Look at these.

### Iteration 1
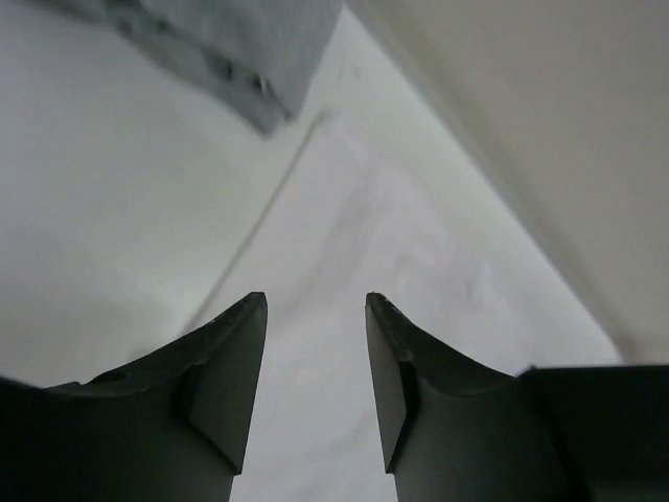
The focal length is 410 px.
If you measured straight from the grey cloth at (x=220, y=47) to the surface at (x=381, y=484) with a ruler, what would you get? 13 inches
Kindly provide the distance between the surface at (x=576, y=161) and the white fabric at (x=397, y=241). 9 inches

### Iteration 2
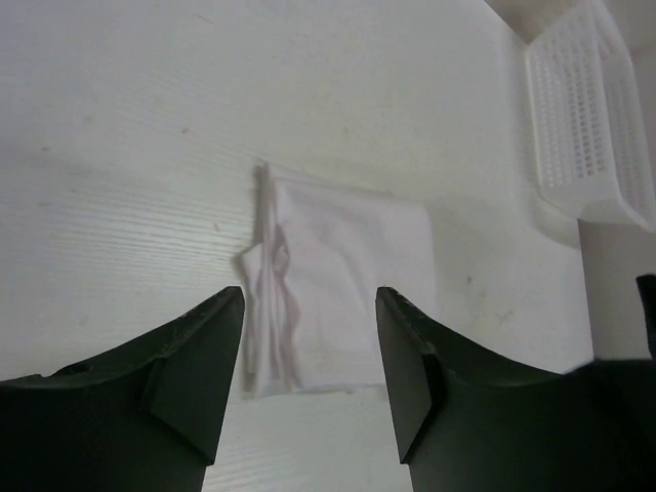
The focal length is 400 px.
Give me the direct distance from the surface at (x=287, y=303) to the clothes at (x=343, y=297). 2 inches
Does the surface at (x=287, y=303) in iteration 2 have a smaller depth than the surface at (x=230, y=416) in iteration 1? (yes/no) No
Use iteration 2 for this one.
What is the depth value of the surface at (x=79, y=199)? 8 inches
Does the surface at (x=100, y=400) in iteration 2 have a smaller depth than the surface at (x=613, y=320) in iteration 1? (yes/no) Yes
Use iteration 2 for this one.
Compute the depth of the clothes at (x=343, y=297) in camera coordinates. 13 inches
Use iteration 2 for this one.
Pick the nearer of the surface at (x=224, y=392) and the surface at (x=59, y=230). The surface at (x=224, y=392)
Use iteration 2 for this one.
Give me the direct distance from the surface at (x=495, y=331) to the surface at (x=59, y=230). 17 inches
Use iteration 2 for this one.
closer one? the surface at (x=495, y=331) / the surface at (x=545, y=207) The surface at (x=495, y=331)
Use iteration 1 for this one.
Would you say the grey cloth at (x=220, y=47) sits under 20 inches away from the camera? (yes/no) Yes
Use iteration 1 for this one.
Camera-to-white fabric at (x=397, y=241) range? 14 inches
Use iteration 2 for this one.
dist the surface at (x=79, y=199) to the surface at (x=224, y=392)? 6 inches
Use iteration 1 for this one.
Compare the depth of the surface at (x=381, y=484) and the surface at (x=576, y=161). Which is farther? The surface at (x=576, y=161)
